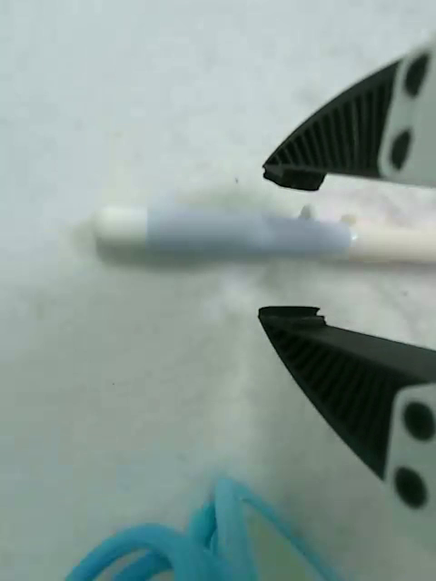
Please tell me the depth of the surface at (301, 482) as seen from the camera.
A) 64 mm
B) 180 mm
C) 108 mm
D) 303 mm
B
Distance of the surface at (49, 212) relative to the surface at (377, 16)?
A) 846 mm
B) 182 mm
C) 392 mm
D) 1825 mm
B
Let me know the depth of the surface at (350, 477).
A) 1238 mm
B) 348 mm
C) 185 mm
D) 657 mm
C
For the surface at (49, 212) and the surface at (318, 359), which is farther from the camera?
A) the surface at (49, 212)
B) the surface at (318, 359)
A
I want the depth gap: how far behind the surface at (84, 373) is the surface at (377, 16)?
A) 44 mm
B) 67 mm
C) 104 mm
A
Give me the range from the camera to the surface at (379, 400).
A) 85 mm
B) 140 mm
A
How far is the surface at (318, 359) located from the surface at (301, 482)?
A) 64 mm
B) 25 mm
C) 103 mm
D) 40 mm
C
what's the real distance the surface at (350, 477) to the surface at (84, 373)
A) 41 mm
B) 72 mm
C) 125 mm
C
